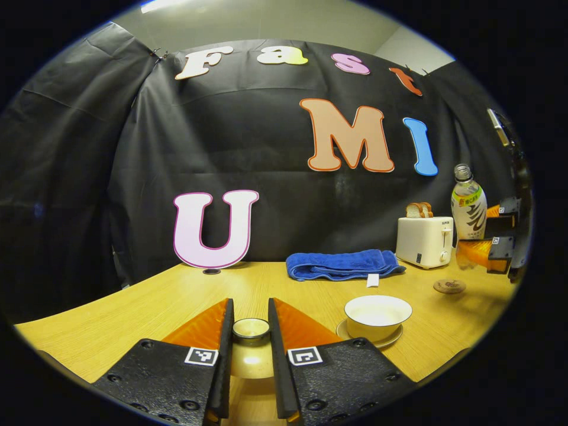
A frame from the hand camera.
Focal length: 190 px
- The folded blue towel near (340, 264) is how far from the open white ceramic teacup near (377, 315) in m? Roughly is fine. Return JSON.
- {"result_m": 0.34}
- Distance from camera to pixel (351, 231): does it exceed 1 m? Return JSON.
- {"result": false}
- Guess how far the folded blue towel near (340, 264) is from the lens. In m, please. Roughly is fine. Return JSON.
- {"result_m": 0.51}
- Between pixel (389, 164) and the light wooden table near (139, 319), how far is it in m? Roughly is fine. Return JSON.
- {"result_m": 0.90}
